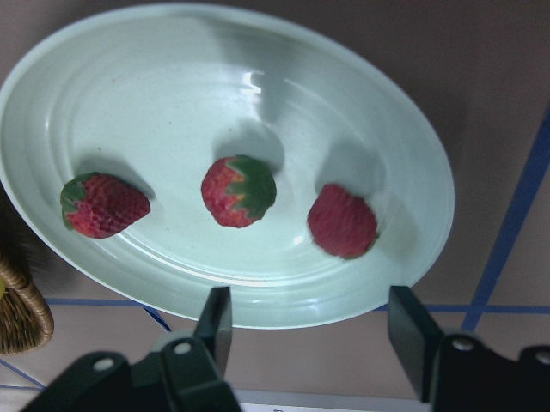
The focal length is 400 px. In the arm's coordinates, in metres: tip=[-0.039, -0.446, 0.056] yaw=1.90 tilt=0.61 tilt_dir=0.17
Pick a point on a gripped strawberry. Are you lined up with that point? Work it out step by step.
Gripped strawberry: pixel (101, 205)
Going straight down, the gripper lands at: (316, 230)
Gap right in the image ~ -0.097 m
Gap up in the image ~ 0.012 m
Image right, in the arm's axes = (cos(yaw), sin(yaw)) = (cos(1.90), sin(1.90)) = (-0.323, 0.946)
Image up, in the arm's axes = (-sin(yaw), cos(yaw)) = (-0.946, -0.323)
Move = gap right * image right + gap up * image up = -0.097 * (-0.323, 0.946) + 0.012 * (-0.946, -0.323) = (0.020, -0.096) m
Target = tip + move = (-0.039, -0.446) + (0.020, -0.096) = (-0.019, -0.542) m
Length of the move = sqrt(0.020**2 + (-0.096)**2) = 0.098 m
Lined up (within 0.02 m)? 0.098 >= 0.02, so no
